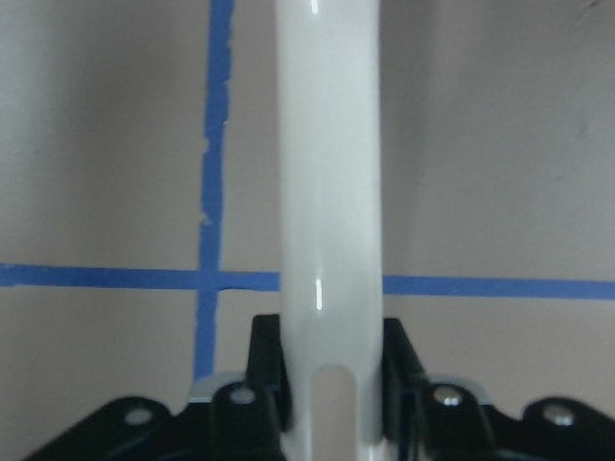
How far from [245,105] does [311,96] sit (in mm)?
116

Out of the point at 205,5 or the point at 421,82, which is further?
the point at 421,82

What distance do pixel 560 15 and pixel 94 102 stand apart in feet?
0.64

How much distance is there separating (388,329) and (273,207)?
0.391ft

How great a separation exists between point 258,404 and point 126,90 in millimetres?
162

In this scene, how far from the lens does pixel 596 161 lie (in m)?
0.27

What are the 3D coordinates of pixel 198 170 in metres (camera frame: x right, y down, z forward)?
(-0.046, -0.026, 0.247)

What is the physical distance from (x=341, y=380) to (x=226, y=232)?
136mm

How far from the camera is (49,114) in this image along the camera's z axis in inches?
9.12

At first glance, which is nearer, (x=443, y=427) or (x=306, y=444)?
(x=443, y=427)

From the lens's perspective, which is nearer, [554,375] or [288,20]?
[288,20]

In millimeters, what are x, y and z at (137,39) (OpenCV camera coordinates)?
(-67, -75, 224)

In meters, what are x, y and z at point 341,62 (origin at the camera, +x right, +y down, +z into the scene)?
(0.007, -0.037, 0.128)

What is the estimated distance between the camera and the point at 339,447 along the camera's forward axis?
0.14 meters

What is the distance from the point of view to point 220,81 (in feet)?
0.77

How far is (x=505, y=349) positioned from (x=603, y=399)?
0.07m

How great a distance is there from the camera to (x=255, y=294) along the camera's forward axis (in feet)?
0.89

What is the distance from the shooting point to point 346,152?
0.13 meters

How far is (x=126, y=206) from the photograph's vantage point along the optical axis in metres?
0.25

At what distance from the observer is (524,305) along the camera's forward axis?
293 mm

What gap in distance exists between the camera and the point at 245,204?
0.26 m

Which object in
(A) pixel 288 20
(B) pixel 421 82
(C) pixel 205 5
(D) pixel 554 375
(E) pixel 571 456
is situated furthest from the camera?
(D) pixel 554 375

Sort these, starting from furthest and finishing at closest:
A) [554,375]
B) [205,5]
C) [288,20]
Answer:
1. [554,375]
2. [205,5]
3. [288,20]
